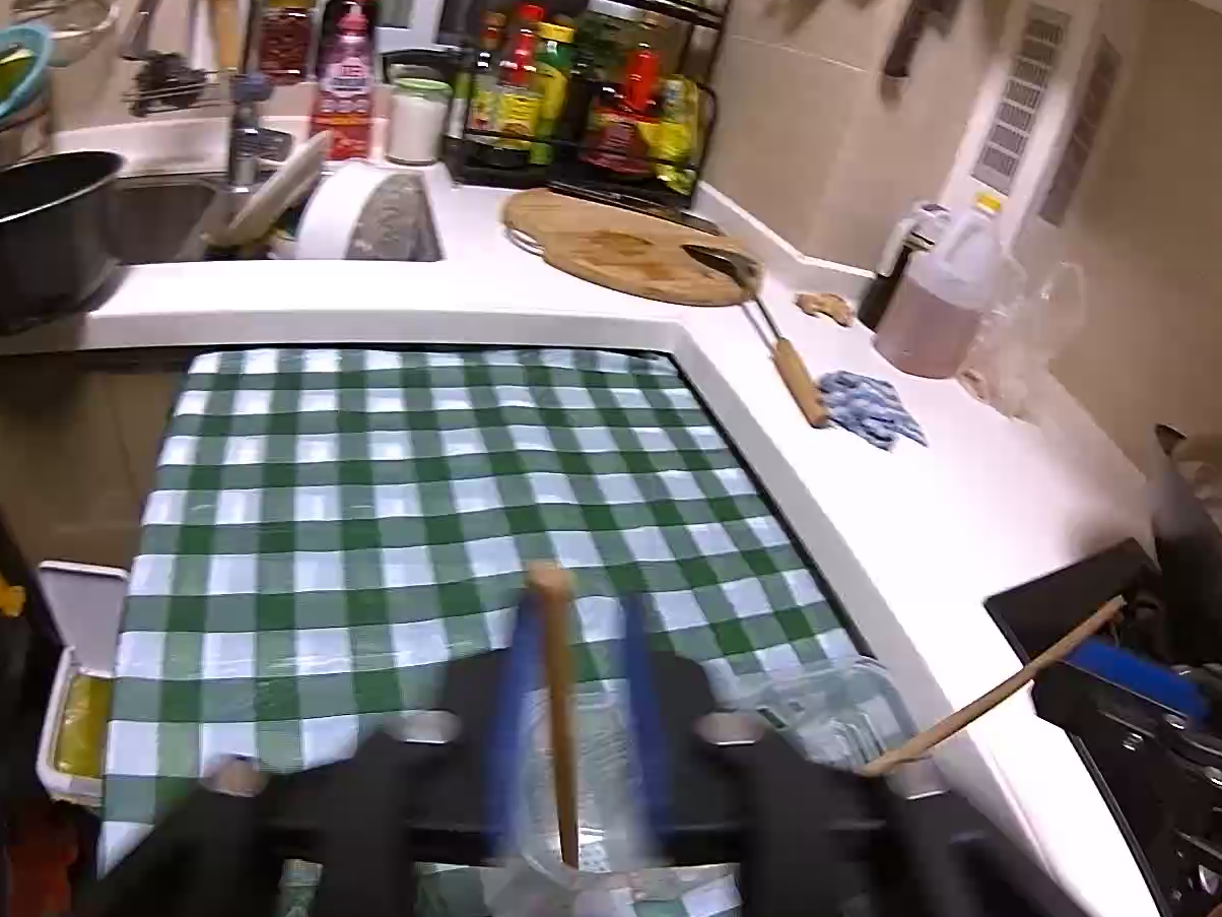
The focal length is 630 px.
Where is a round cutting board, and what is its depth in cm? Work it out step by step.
Position in the image: (625, 250)
Edge pixels: (503, 215), (734, 281)
Size in the image = √((734 - 503)² + (281 - 215)²) = 240 px
Actual size ≈ 29.7 cm
Depth = focal length × actual size / size in the image = 630 × 29.7 / 240 = 78.0 cm
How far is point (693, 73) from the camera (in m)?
0.943
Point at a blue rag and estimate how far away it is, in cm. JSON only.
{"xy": [868, 406], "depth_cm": 54.3}
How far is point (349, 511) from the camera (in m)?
0.412
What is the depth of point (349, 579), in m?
0.370
